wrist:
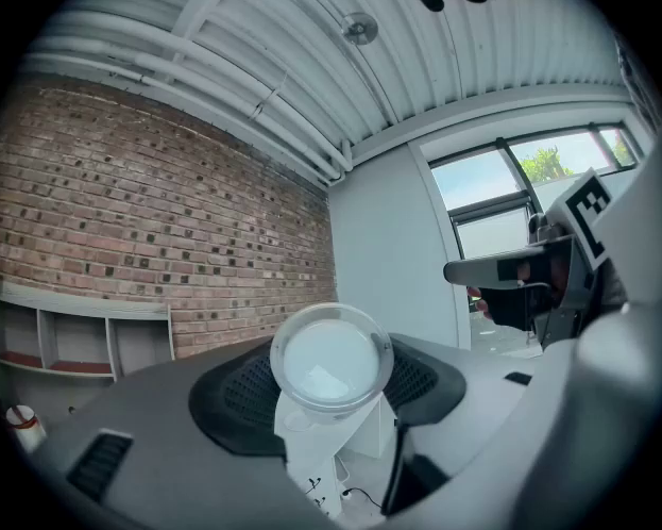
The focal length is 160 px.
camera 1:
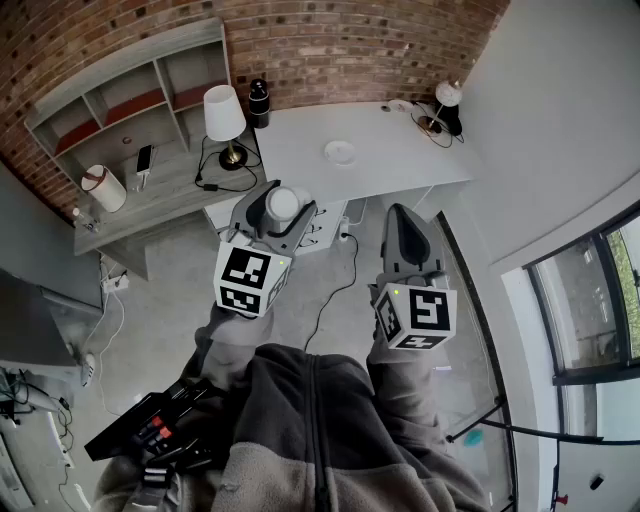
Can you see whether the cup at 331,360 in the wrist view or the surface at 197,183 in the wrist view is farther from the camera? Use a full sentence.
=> Of the cup at 331,360 in the wrist view and the surface at 197,183 in the wrist view, the one farther from the camera is the surface at 197,183 in the wrist view.
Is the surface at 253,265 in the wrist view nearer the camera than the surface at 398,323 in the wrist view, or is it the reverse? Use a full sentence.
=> Between the surface at 253,265 in the wrist view and the surface at 398,323 in the wrist view, the one more in the foreground is the surface at 253,265 in the wrist view.
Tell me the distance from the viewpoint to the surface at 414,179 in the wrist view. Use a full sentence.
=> Measured from the camera, the surface at 414,179 in the wrist view is 4.2 feet away.
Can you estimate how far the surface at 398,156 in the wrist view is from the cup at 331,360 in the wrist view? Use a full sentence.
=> The cup at 331,360 in the wrist view and the surface at 398,156 in the wrist view are 6.1 feet apart.
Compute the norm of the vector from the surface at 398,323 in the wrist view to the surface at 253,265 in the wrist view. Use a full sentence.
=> The distance from the surface at 398,323 in the wrist view to the surface at 253,265 in the wrist view is 3.9 feet.
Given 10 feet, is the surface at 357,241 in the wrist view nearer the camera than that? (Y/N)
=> Y
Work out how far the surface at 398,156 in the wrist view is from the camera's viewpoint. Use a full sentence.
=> The surface at 398,156 in the wrist view is at a depth of 4.5 feet.
